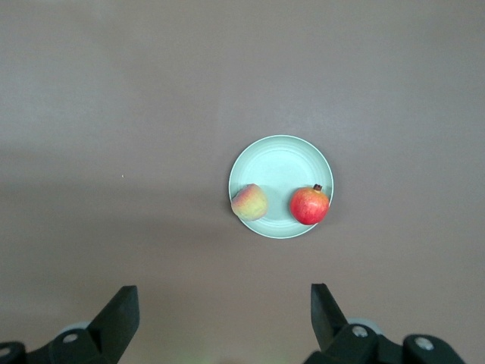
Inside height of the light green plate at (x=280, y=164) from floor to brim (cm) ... 1.8 cm
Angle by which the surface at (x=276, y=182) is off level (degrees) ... 1°
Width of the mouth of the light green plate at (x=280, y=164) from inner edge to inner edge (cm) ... 21.2 cm
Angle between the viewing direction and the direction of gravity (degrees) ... 7°
